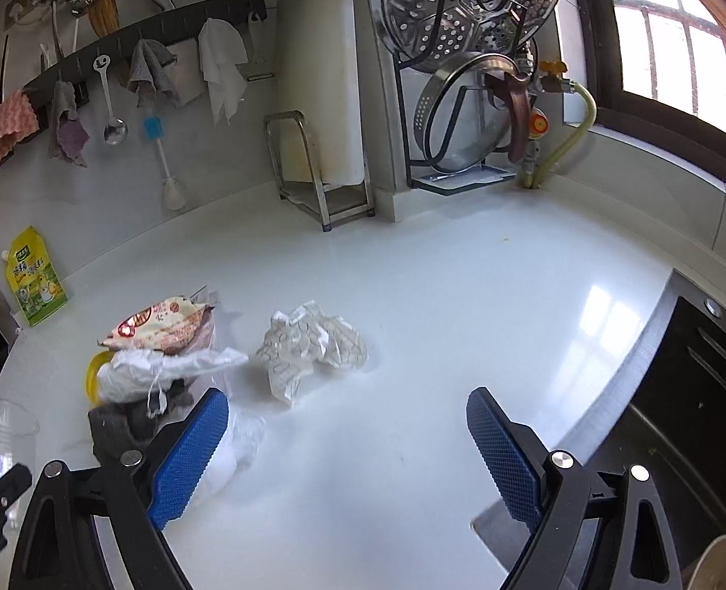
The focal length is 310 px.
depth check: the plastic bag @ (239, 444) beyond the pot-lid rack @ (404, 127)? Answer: No.
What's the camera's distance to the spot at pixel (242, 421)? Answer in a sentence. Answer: I'd say 19.1 cm.
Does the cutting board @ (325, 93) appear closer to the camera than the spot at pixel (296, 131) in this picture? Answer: Yes.
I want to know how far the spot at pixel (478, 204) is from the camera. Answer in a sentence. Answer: The spot at pixel (478, 204) sits about 44.9 cm away.
